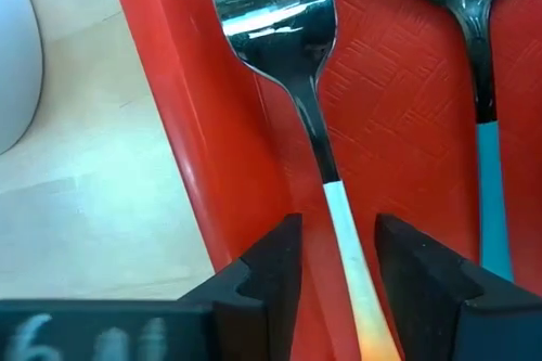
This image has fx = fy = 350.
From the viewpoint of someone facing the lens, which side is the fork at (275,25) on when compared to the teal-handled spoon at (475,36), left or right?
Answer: right
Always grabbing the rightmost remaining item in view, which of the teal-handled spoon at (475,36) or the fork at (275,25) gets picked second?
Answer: the fork
